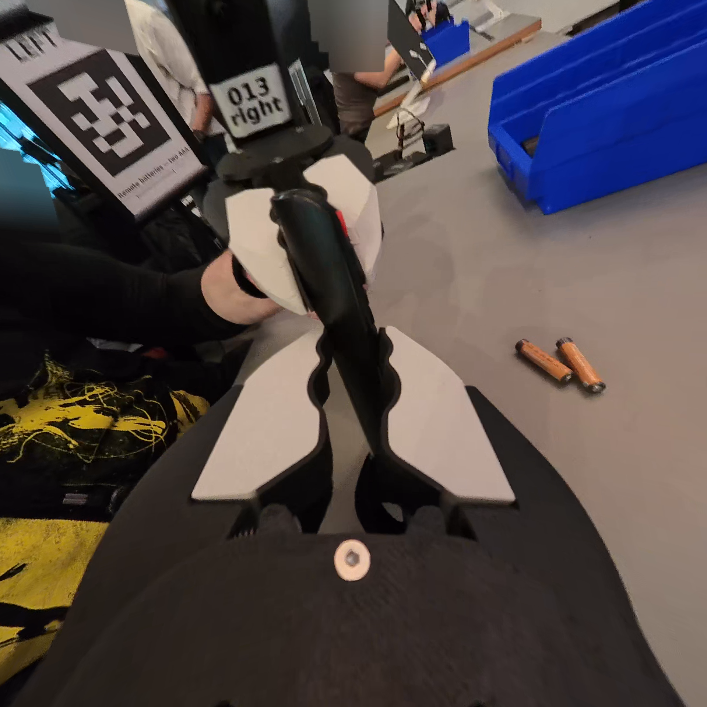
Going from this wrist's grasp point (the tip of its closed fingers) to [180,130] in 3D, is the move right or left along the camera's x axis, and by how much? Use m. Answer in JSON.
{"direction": "left", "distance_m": 0.376}

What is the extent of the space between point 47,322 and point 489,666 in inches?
17.40

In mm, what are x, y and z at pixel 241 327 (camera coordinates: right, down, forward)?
(-146, -33, 385)

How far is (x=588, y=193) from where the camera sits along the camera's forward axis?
30.1 centimetres

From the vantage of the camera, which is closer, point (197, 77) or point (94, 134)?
point (94, 134)

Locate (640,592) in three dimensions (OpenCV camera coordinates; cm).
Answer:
(12.6, 10.5, 13.0)

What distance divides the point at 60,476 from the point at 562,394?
0.400 metres

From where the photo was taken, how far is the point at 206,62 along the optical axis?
152 millimetres

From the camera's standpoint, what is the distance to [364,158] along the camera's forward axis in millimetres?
155

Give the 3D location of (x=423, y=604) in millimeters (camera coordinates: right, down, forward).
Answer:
(11, 38, 45)

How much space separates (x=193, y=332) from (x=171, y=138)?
523 millimetres

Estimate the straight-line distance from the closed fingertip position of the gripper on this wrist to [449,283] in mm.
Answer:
214

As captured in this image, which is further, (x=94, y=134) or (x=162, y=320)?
(x=94, y=134)

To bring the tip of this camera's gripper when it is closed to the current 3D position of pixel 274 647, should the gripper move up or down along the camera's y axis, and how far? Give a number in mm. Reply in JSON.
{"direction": "down", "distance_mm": 49}

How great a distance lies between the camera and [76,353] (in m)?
0.319

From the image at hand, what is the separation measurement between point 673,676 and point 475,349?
7.38 inches

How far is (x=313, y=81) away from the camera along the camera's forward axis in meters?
1.679

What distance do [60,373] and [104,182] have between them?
0.497m

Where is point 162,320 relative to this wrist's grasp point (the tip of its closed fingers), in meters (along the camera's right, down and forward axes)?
(-0.247, -0.034, 0.240)

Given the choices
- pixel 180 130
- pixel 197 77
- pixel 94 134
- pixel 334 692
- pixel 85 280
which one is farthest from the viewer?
pixel 197 77

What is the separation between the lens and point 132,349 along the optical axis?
419 millimetres

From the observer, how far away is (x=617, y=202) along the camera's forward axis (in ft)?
0.954

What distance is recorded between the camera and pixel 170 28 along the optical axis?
147.1 cm

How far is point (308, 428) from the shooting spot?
0.078 metres

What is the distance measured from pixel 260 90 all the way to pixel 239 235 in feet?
0.341

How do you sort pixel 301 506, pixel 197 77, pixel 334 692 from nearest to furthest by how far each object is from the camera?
pixel 334 692 → pixel 301 506 → pixel 197 77

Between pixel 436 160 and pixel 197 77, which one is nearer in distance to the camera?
pixel 436 160
